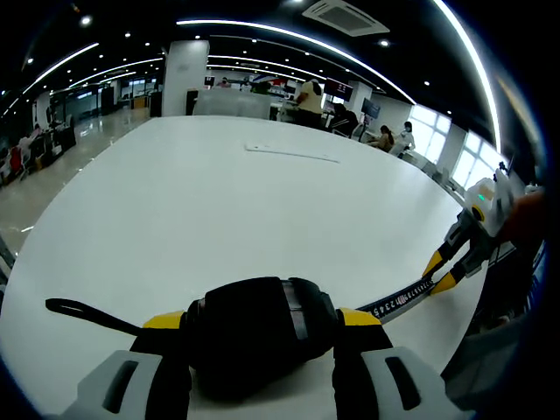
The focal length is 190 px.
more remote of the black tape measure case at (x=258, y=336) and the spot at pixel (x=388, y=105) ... spot at pixel (x=388, y=105)
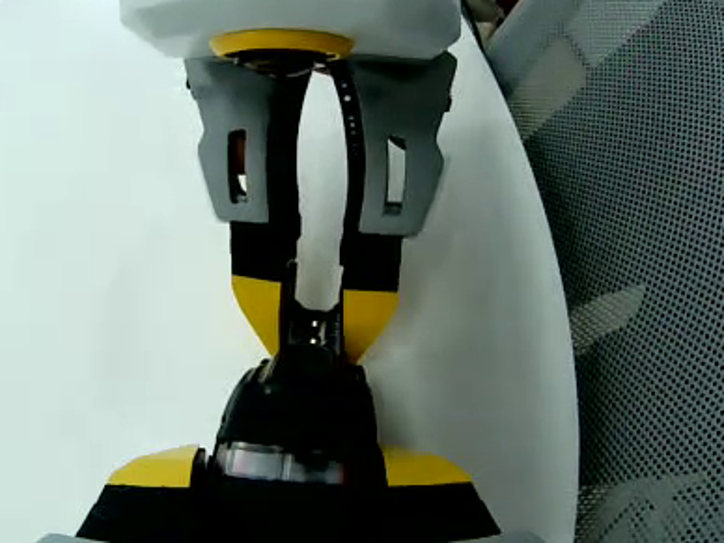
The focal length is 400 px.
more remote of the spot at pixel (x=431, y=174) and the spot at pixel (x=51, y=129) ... spot at pixel (x=51, y=129)
